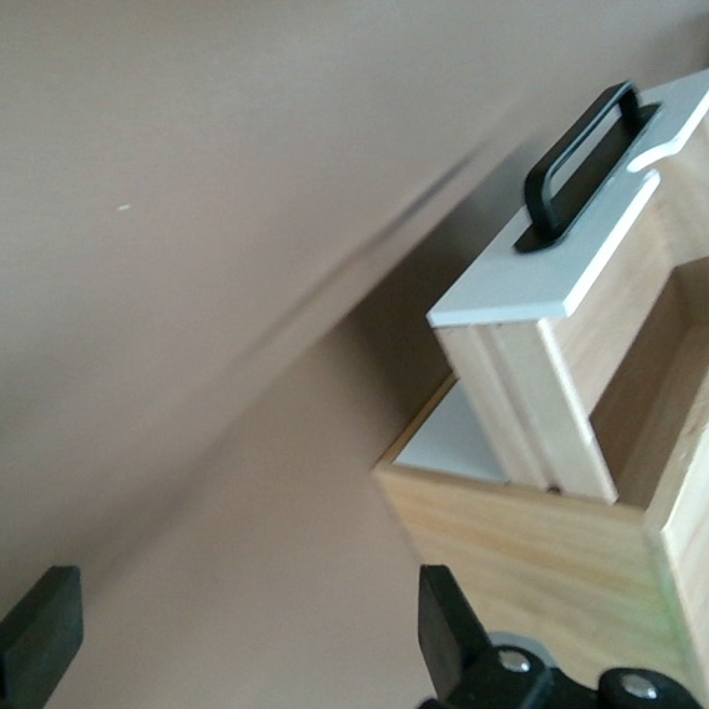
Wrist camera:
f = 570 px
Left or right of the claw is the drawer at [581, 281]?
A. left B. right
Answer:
B
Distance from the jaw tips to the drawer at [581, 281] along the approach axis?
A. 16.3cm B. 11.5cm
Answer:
B
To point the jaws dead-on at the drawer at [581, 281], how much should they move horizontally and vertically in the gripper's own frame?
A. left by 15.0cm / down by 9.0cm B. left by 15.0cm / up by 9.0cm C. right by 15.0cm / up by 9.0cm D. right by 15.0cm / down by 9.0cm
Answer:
C
